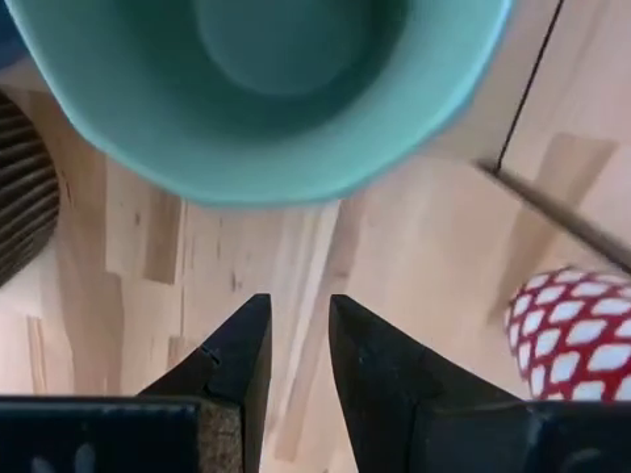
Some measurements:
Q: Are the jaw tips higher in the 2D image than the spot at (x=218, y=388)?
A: yep
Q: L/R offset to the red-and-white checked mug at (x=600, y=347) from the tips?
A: right by 127 millimeters
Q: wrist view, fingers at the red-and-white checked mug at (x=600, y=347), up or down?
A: down
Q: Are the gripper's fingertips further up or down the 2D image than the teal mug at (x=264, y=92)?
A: down
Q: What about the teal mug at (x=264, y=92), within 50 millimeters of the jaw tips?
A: nope
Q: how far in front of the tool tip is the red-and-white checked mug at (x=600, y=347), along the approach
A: 52 millimeters
